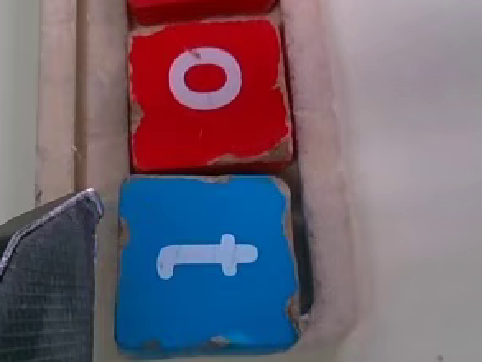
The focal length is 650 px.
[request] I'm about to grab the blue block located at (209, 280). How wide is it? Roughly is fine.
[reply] The blue block located at (209, 280) has a width of 3 centimeters.
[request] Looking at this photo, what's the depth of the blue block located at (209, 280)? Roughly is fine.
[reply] Measured from the camera, the blue block located at (209, 280) is 11 centimeters away.
